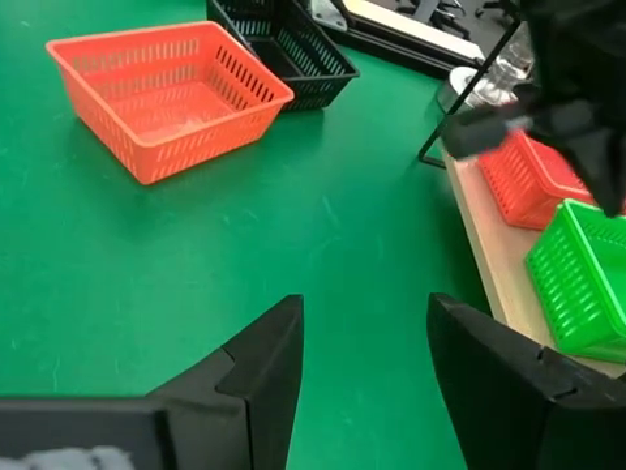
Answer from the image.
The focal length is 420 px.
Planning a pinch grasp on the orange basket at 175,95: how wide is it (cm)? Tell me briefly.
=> Around 14.7 cm, I'd say.
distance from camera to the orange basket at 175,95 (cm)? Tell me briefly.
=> The camera is 38.4 cm from the orange basket at 175,95.
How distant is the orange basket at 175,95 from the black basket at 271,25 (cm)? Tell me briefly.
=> It's about 17.9 cm.
